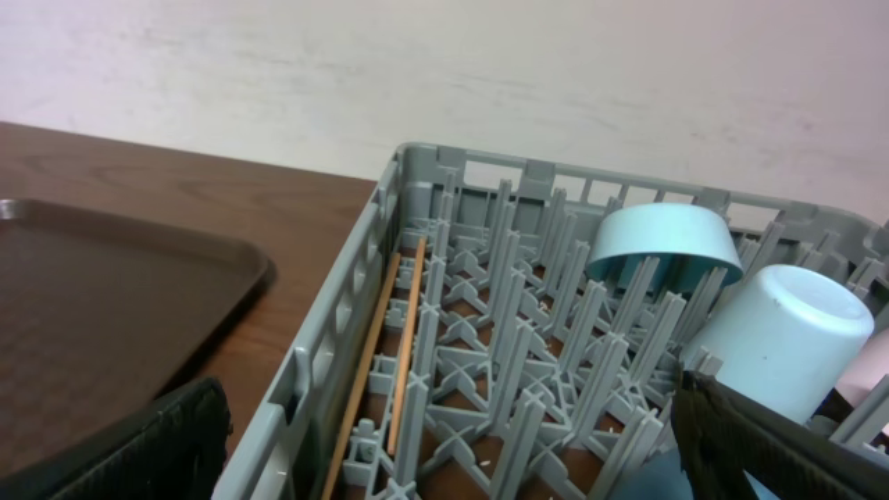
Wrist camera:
What's the approach distance from the fingertips to the white cup at pixel <785, 335>?
Measured along the approach axis, the fingertips are short of the white cup at pixel <785, 335> by 0.129 metres.
Looking at the image, how far left or right of the fingertips is the white cup at pixel <785, 335>?
The side-to-side move that centers the gripper on the white cup at pixel <785, 335> is 0.186 metres to the right.
